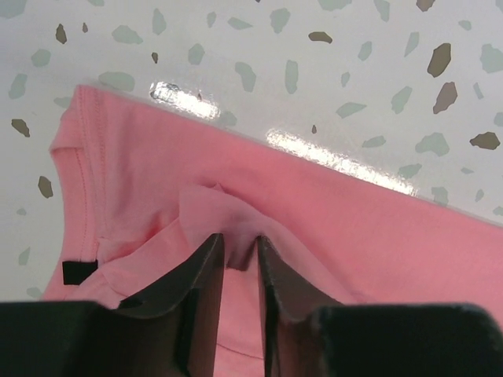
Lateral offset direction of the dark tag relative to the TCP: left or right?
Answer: left
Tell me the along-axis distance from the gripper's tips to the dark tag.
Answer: about 1.1 cm
